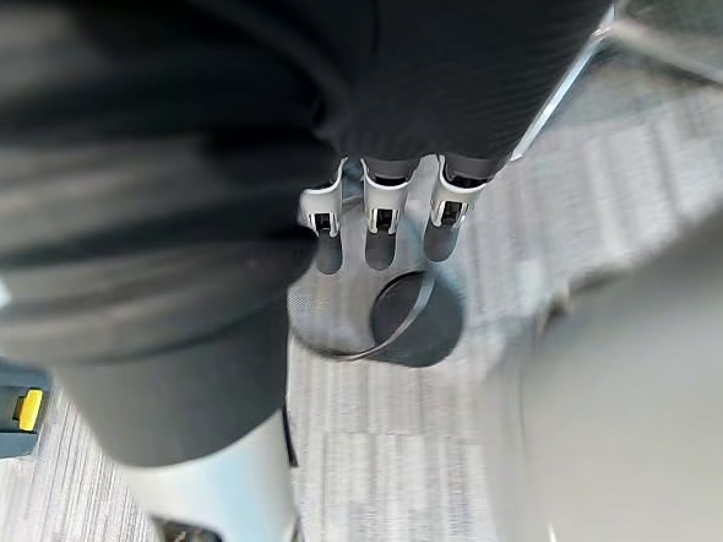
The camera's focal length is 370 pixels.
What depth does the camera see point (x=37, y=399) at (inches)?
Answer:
43.4
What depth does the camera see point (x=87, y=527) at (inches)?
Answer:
38.2
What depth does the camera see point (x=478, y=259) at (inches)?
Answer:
25.8
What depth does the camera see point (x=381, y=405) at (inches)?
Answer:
26.2
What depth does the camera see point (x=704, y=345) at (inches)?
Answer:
6.5
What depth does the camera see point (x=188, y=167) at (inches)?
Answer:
1.8
